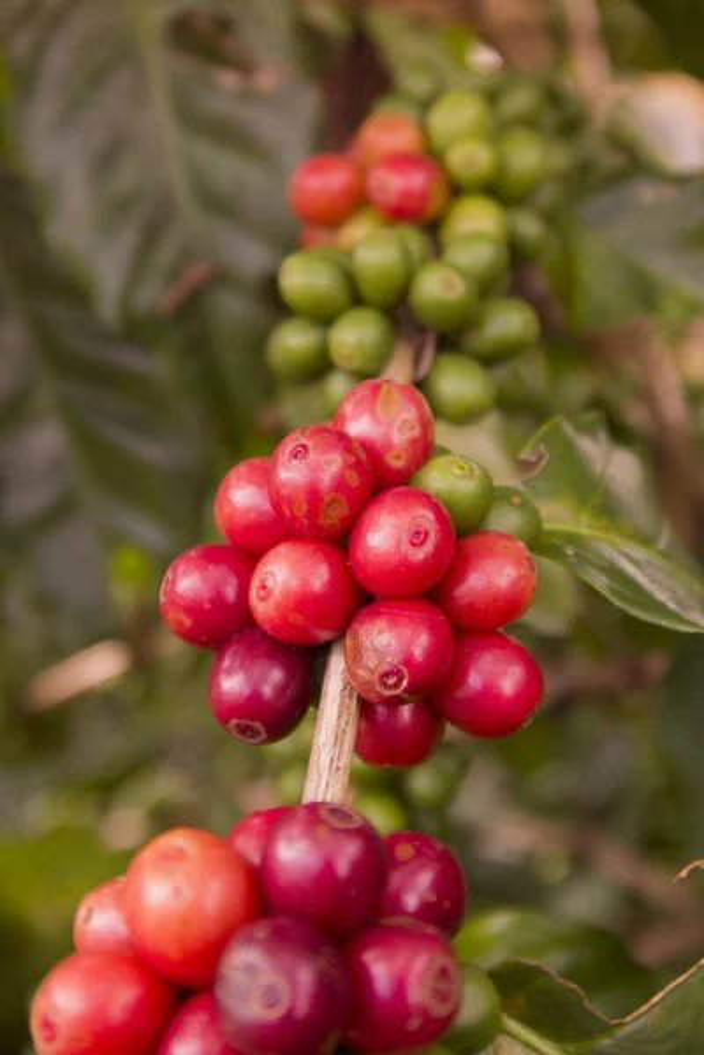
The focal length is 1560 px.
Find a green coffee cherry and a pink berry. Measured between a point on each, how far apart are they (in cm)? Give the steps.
Green coffee cherry: at (456, 487), depth ~ 18.6 cm
Pink berry: at (324, 869), depth ~ 15.2 cm
Gap across the image ~ 4.1 cm
Depth gap = 18.6 - 15.2 = 3.4 cm
Straight-line distance = sqrt(gap across the image**2 + depth gap**2) = sqrt(4.1**2 + 3.4**2) = 5.3 cm
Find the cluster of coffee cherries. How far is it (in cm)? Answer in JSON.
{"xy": [361, 584], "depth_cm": 18.0}
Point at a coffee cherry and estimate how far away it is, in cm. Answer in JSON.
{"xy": [187, 902], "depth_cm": 15.4}
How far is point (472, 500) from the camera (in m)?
0.187
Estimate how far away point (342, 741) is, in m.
0.171
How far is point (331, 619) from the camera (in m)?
0.177
